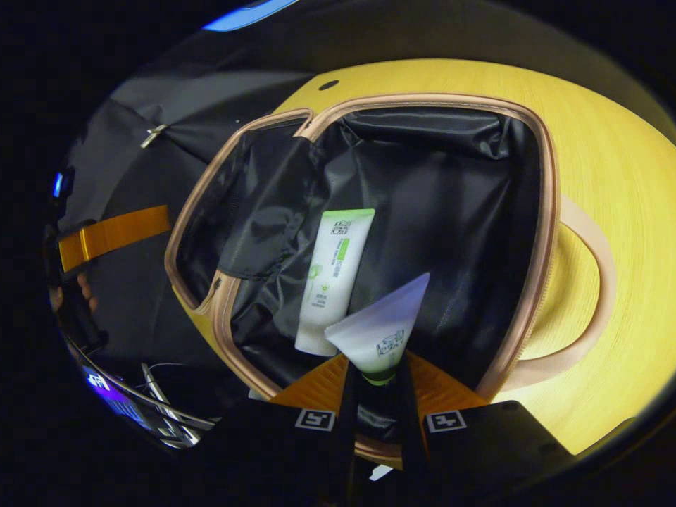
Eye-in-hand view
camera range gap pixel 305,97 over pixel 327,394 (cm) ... 29.1
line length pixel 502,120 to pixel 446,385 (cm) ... 23.1
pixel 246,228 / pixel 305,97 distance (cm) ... 40.6
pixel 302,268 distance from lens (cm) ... 21.6
